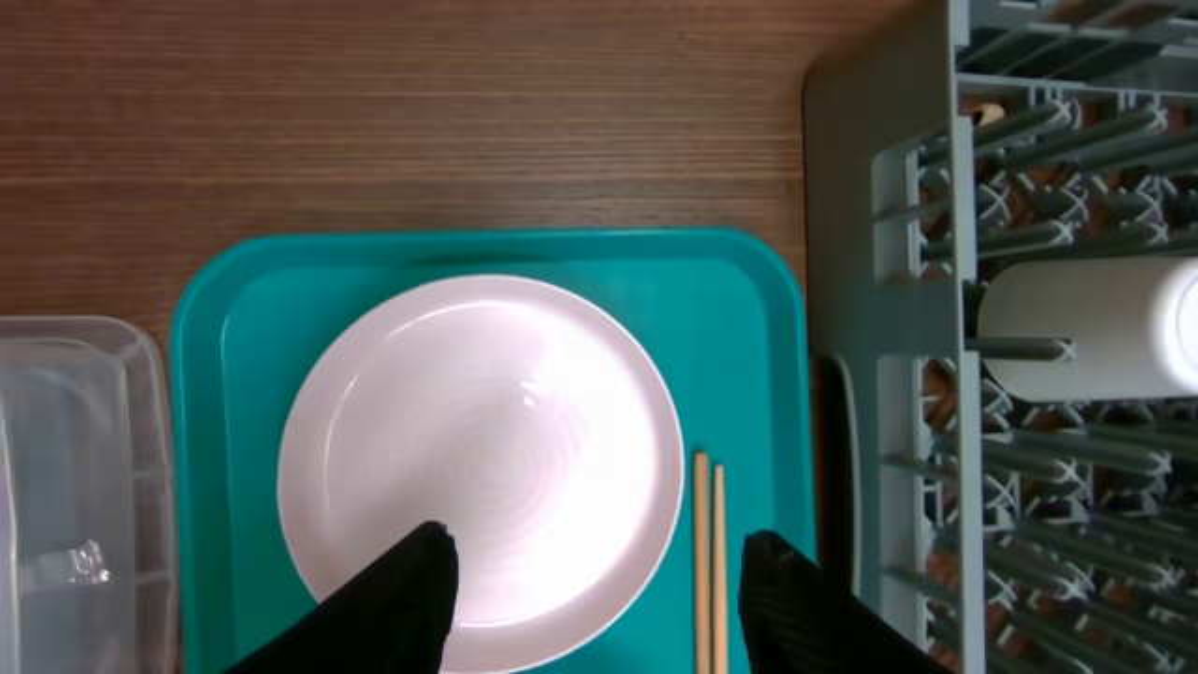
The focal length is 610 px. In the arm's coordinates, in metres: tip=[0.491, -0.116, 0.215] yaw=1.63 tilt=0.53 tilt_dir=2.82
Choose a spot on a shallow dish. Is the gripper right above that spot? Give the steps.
Shallow dish: pixel (480, 452)
Spot straight below the gripper: (507, 418)
Gap right in the image ≈ -0.013 m
Gap up in the image ≈ -0.016 m
Image right, in the arm's axes = (cos(yaw), sin(yaw)) = (cos(1.63), sin(1.63)) = (-0.059, 0.998)
Image up, in the arm's axes = (-sin(yaw), cos(yaw)) = (-0.998, -0.059)
Move = gap right · image right + gap up · image up = -0.013 · (-0.059, 0.998) + (-0.016) · (-0.998, -0.059) = (0.017, -0.012) m
New position = tip + move = (0.491, -0.116) + (0.017, -0.012) = (0.508, -0.128) m
Length of the move = √(0.017² + (-0.012)²) = 0.021 m
Lined up (within 0.02 m)? 0.021 ≥ 0.02, so no
